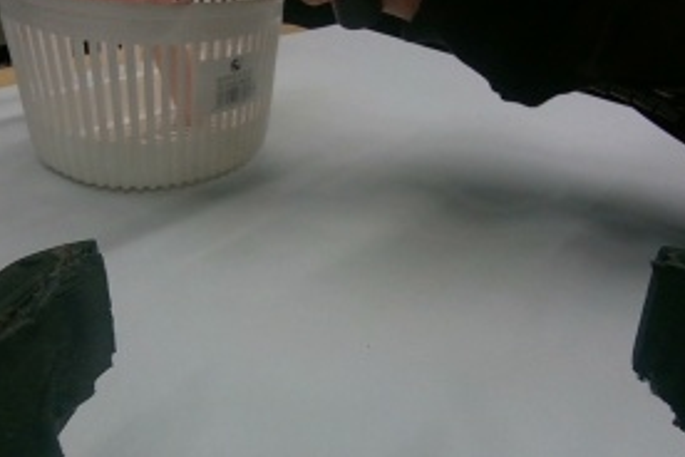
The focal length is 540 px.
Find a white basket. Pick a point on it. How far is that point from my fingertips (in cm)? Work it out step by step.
Where the fingertips would meet: pixel (366, 279), depth ≈ 11.4 cm
White basket: pixel (142, 83), depth ≈ 26.5 cm
Ahead = object depth - fingertip depth = 26.5 - 11.4 = 15.1 cm
Right of the fingertips ≈ -9.7 cm
Down from the fingertips ≈ -8.7 cm
Total distance = √(ahead² + right² + down²) = √(15.1² + (-9.7)² + (-8.7)²) = 19.9 cm
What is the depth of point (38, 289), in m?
0.07
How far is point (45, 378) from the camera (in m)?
0.07
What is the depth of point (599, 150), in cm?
44.3
